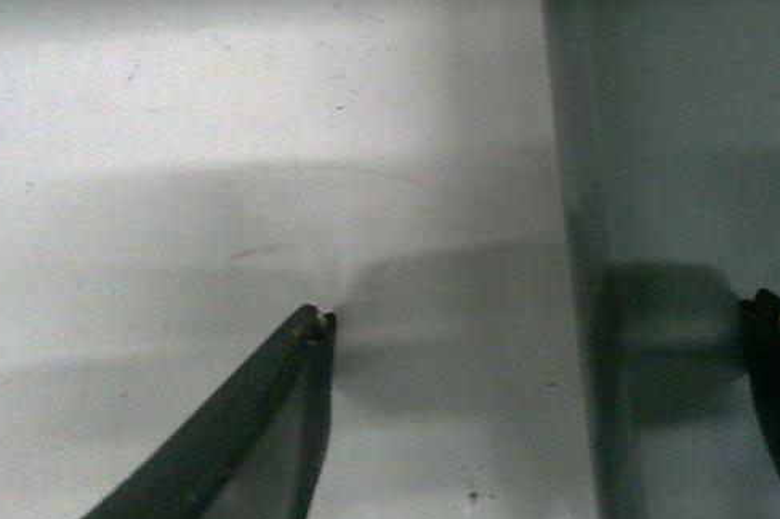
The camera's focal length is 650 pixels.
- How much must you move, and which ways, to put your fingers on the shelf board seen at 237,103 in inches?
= left by 1.9 / up by 1.0 / forward by 1.1
